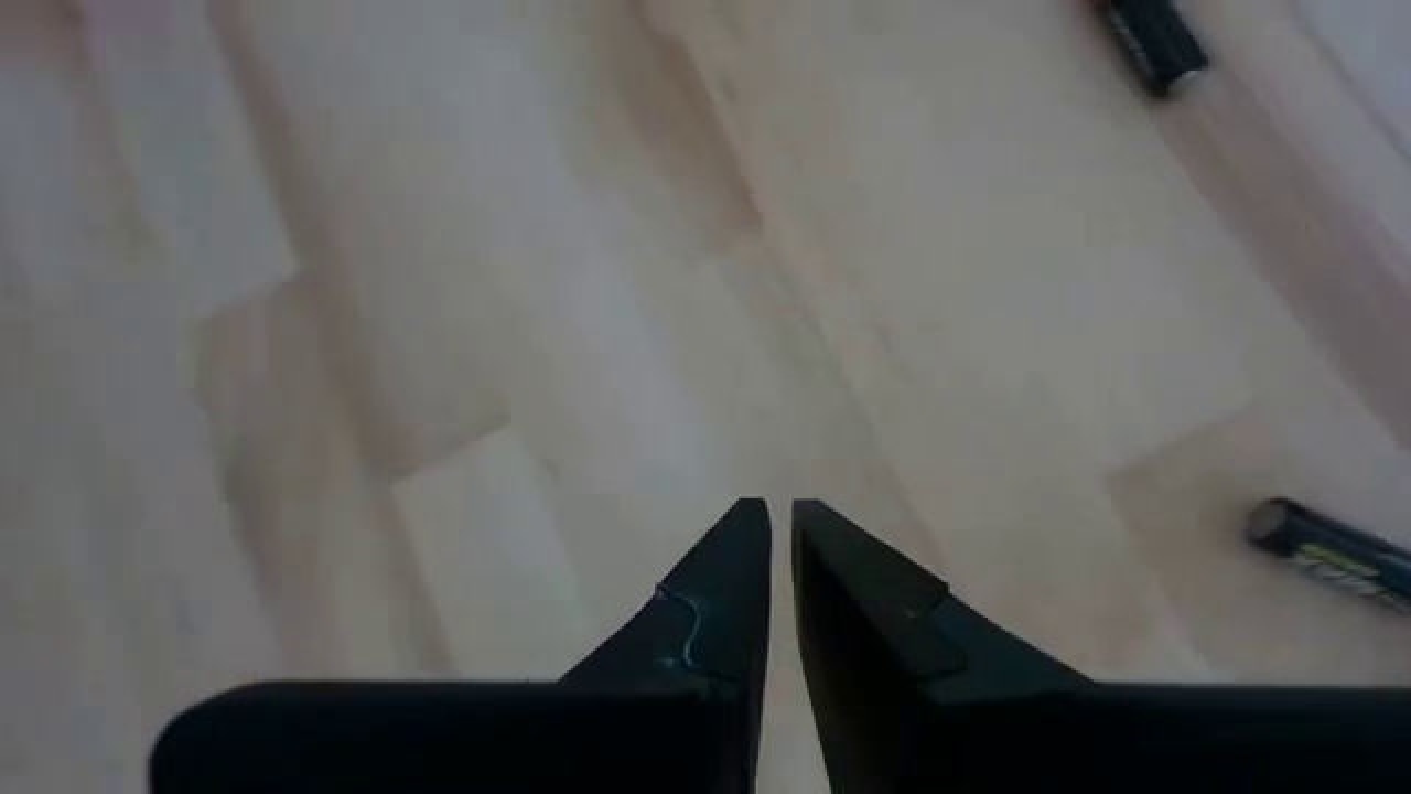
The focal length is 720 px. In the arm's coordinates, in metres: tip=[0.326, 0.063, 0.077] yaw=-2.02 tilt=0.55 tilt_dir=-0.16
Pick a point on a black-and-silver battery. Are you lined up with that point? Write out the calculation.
Black-and-silver battery: at (1158, 43)
Going straight down, the gripper lands at: (805, 522)
Offset right in the picture ≈ 0.098 m
Offset up in the picture ≈ 0.127 m
Picture right, in the arm's axes = (cos(yaw), sin(yaw)) = (cos(-2.02), sin(-2.02)) = (-0.434, -0.901)
Picture up, in the arm's axes = (-sin(yaw), cos(yaw)) = (0.901, -0.434)
Move = offset right × picture right + offset up × picture up = 0.098 × (-0.434, -0.901) + 0.127 × (0.901, -0.434) = (0.072, -0.143) m
Target = tip + move = (0.326, 0.063) + (0.072, -0.143) = (0.398, -0.080) m
Length of the move = √(0.072² + (-0.143)²) = 0.160 m
Lined up (within 0.02 m)? 0.160 ≥ 0.02, so no
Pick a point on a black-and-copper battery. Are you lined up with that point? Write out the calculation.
Black-and-copper battery: at (1345, 554)
Going straight down, the gripper lands at: (805, 522)
Offset right in the picture ≈ 0.123 m
Offset up in the picture ≈ -0.007 m
Picture right, in the arm's axes = (cos(yaw), sin(yaw)) = (cos(-2.02), sin(-2.02)) = (-0.434, -0.901)
Picture up, in the arm's axes = (-sin(yaw), cos(yaw)) = (0.901, -0.434)
Move = offset right × picture right + offset up × picture up = 0.123 × (-0.434, -0.901) + (-0.007) × (0.901, -0.434) = (-0.060, -0.108) m
Target = tip + move = (0.326, 0.063) + (-0.060, -0.108) = (0.266, -0.045) m
Length of the move = √((-0.060)² + (-0.108)²) = 0.124 m
Lined up (within 0.02 m)? 0.124 ≥ 0.02, so no
